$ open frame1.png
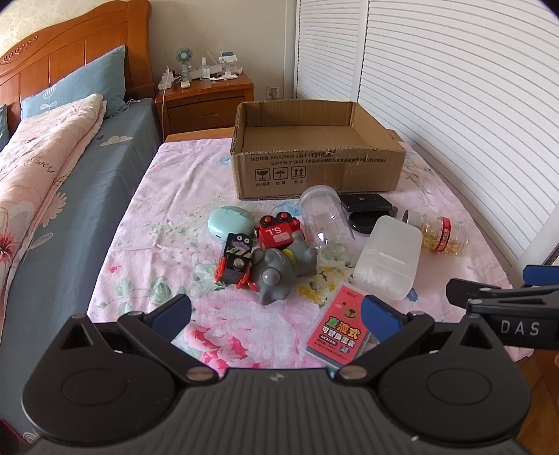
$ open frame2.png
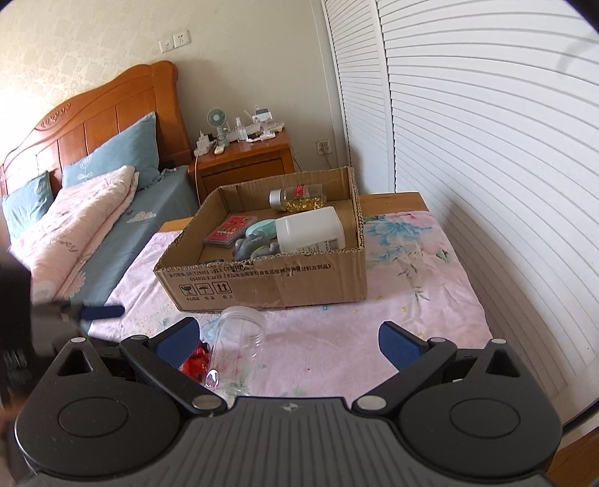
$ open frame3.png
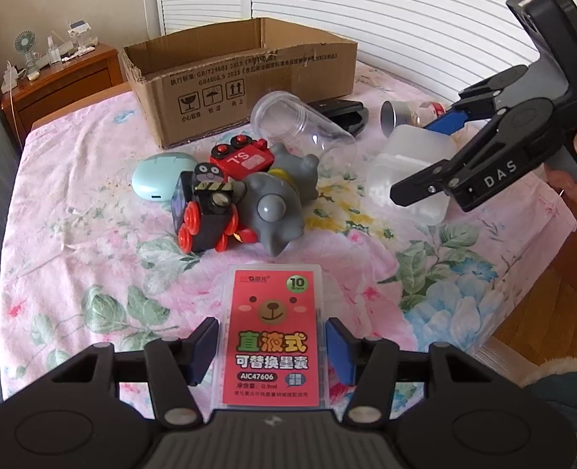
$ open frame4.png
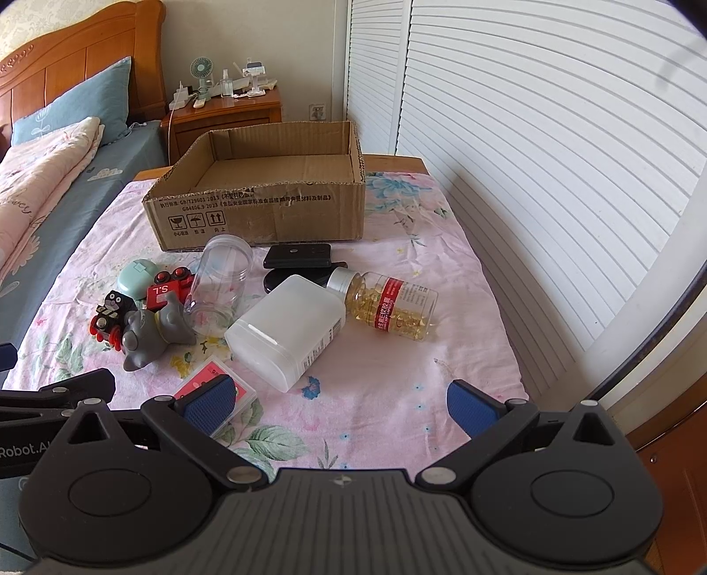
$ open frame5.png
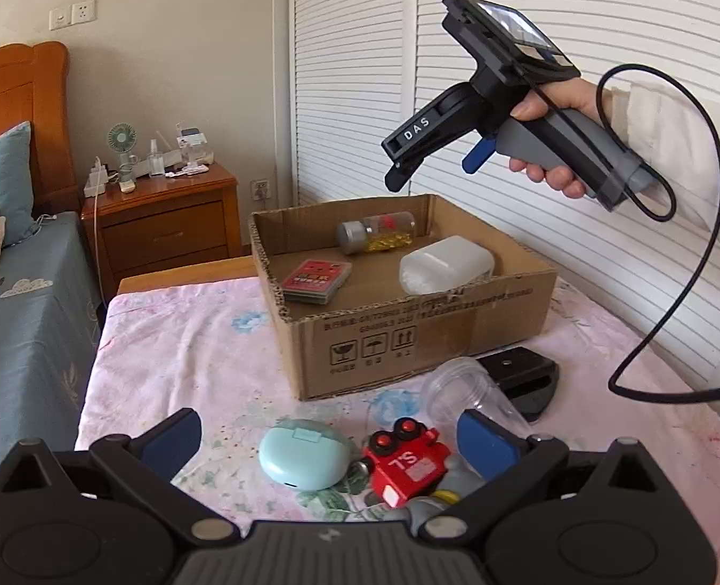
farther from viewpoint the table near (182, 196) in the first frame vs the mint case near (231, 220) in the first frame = table
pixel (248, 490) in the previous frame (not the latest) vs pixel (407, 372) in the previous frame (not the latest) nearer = pixel (248, 490) in the previous frame (not the latest)
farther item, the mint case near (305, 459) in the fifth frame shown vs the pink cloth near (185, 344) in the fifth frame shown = pink cloth
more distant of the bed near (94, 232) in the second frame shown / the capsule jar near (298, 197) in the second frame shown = bed
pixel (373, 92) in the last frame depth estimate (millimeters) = 974
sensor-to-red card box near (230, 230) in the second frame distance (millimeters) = 455
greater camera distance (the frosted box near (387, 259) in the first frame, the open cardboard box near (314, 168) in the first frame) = open cardboard box
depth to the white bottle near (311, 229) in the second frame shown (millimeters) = 352
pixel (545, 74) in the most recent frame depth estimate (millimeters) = 220
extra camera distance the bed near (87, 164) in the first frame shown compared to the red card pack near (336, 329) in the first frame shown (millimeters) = 429
